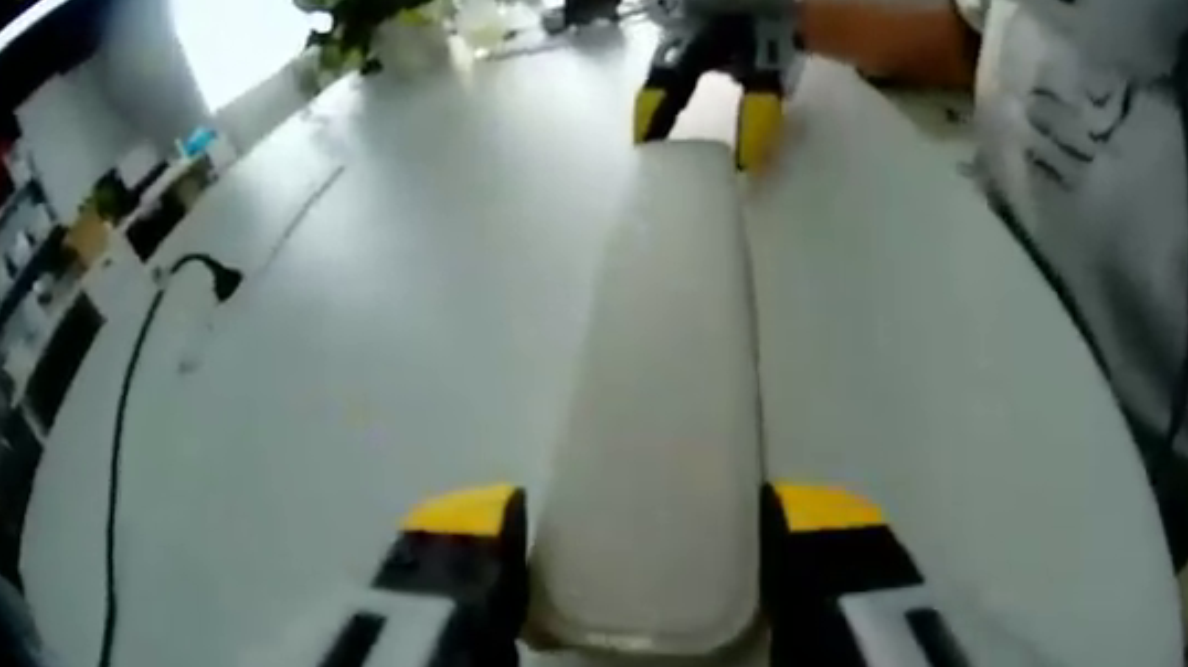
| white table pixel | (347, 425) |
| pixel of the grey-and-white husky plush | no grey-and-white husky plush visible |
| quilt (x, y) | no quilt in this image |
